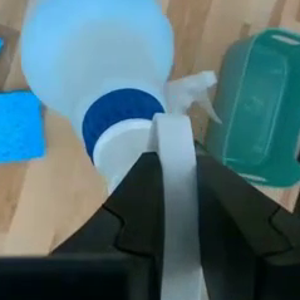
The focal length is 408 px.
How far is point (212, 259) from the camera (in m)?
0.09
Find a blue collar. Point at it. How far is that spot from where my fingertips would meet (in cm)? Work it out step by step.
Where the fingertips would meet: at (181, 175), depth ≈ 11.0 cm
Blue collar: at (122, 114), depth ≈ 13.7 cm
Forward = object depth − fingertip depth = 13.7 − 11.0 = 2.7 cm
Right of the fingertips ≈ -1.8 cm
Down from the fingertips ≈ -1.6 cm
Straight-line distance = √(forward² + right² + down²) = √(2.7² + (-1.8)² + (-1.6)²) = 3.6 cm
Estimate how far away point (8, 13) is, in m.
0.38
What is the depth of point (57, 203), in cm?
40.8
